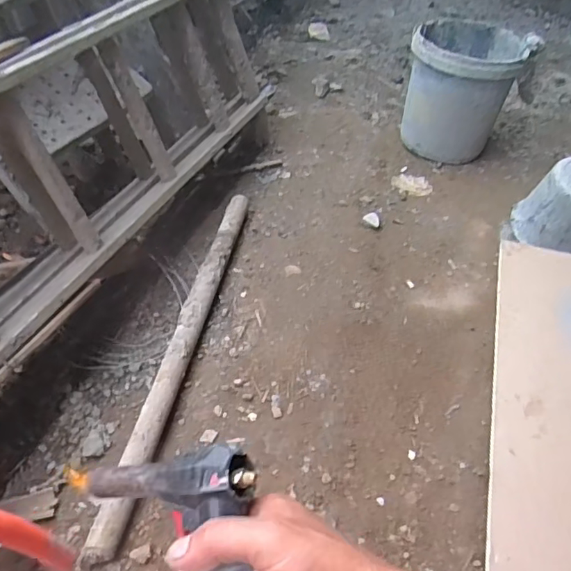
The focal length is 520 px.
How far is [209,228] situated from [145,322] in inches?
11.95

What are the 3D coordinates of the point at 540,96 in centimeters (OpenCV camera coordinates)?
(86.5, -64.2, 177.8)

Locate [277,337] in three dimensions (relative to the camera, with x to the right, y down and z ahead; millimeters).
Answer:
(-17, 108, 1090)

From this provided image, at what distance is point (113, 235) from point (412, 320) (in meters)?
0.647

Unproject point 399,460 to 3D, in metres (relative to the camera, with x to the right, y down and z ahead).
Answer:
(0.197, 0.303, 0.911)

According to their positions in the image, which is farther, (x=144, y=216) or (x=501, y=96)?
(x=501, y=96)

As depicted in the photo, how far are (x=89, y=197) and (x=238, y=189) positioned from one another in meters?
0.407

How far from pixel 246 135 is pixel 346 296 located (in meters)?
0.617

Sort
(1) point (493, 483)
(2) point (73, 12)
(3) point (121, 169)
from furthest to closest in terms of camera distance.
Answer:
1. (3) point (121, 169)
2. (2) point (73, 12)
3. (1) point (493, 483)

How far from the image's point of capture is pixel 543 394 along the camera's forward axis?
73.5 centimetres

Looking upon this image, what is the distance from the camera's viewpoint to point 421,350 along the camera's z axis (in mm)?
1068

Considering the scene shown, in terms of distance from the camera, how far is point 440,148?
1476 mm

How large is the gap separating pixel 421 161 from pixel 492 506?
1105 millimetres

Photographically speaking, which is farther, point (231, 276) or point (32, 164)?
point (231, 276)

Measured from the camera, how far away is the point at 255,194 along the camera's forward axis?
4.635 ft

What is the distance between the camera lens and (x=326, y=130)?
1611 mm

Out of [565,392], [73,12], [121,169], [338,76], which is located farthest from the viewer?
[338,76]

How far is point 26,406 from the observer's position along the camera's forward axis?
97.3cm

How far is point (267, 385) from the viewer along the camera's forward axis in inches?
39.78

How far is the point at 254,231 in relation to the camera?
130.9cm

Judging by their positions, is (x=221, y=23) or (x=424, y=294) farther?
(x=221, y=23)

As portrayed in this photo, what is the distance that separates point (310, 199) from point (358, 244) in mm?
212

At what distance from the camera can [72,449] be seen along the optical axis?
0.919 metres
